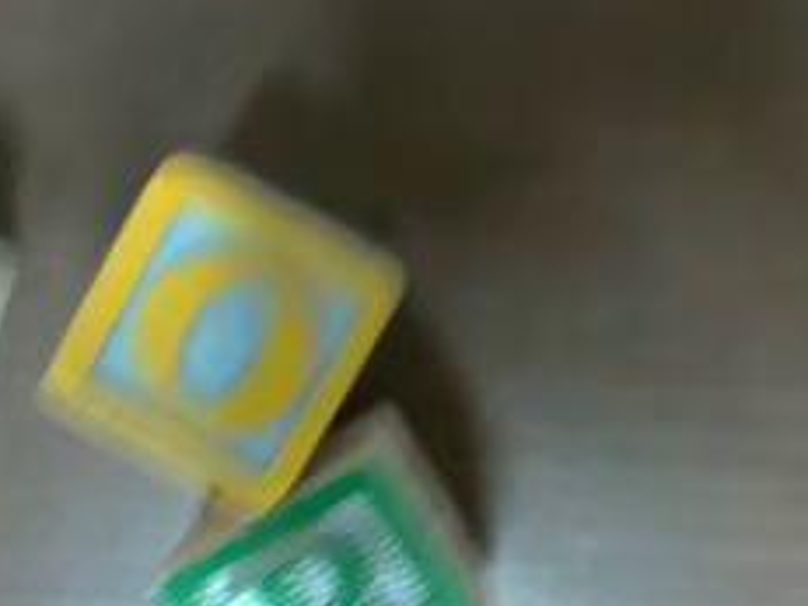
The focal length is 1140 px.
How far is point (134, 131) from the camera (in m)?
0.152
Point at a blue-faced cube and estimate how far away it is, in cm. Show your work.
Position in the image: (239, 306)
Edge pixels: (153, 459), (294, 205)
Apparent span = sqrt((294 - 153)^2 + (459 - 205)^2) = 291 px
Physical span ≈ 3.2 cm
Distance from the camera = focal length * physical span / apparent span = 1140 * 3.2 / 291 = 12.5 cm
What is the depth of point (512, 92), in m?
0.151
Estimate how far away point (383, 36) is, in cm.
15.0
